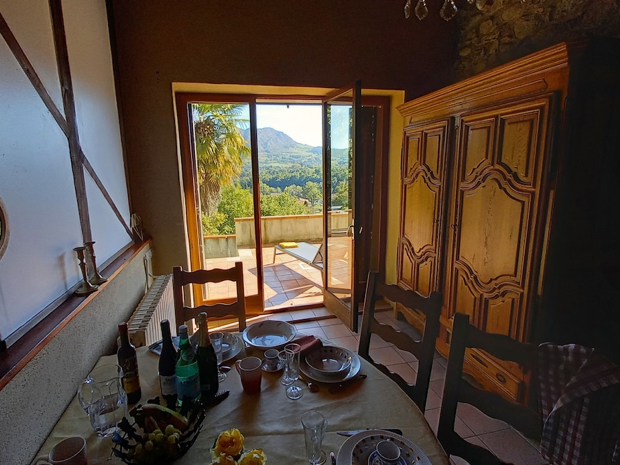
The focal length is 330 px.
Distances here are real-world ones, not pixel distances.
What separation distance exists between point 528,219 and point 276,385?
5.03ft

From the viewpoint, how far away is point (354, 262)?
281 centimetres

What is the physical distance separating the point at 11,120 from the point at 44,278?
58 cm

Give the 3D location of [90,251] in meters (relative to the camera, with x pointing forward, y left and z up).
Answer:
(1.48, 1.05, -0.09)

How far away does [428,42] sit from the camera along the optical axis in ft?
9.96

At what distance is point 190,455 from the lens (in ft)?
2.89

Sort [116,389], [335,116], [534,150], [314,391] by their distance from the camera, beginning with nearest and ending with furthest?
1. [116,389]
2. [314,391]
3. [534,150]
4. [335,116]

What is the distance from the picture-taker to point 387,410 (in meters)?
1.09

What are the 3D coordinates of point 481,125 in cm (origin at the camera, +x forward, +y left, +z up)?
(207, -102, 65)

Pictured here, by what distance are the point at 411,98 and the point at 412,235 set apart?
4.21ft

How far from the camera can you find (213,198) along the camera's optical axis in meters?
3.48

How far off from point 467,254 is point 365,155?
5.61 ft

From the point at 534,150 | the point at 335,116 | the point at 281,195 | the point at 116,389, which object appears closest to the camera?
the point at 116,389

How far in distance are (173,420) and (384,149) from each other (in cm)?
314

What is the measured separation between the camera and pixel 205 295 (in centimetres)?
328

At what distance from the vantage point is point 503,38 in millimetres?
2619

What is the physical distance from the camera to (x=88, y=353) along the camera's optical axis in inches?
54.1

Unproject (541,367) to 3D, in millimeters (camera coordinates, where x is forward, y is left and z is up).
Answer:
(1109, -734, -432)

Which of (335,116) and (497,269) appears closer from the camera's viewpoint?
(497,269)

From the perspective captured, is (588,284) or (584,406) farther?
(588,284)

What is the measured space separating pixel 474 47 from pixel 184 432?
11.2ft

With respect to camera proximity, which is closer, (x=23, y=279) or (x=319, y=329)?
(x=23, y=279)

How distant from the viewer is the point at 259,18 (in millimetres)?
2584
